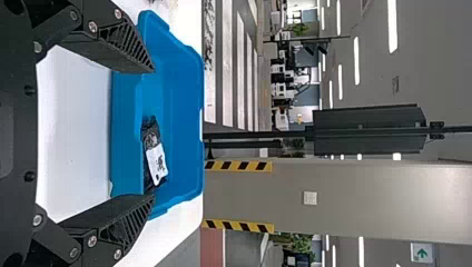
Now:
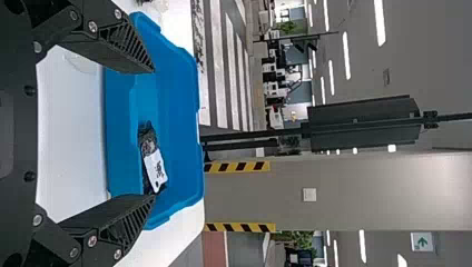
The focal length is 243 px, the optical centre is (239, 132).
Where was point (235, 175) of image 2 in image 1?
[237, 173]
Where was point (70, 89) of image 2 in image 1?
[79, 82]
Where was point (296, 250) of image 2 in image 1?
[294, 253]
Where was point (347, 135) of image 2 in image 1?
[352, 140]
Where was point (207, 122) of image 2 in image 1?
[212, 120]
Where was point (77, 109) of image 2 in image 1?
[85, 101]
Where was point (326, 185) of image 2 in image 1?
[328, 189]
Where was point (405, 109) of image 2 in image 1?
[412, 118]
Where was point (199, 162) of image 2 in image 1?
[200, 159]
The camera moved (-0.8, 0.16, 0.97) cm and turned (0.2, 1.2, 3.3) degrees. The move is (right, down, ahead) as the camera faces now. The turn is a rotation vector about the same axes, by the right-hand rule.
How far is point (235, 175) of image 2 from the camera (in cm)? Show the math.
In image 1: (237, 173)
Lens distortion: small
Corrected for the turn = (237, 173) rotated by (-0.2, -1.2, -3.3) degrees = (234, 174)
Disparity in x = 234 - 235 = -1 px, too small to triangulate
Depth: about 254.6 cm
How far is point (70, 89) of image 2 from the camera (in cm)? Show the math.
In image 1: (79, 82)
Lens distortion: small
Corrected for the turn = (79, 82) rotated by (-0.2, -1.2, -3.3) degrees = (69, 92)
Disparity in y = 92 - 89 = 3 px, too small to triangulate
Depth: about 31.8 cm
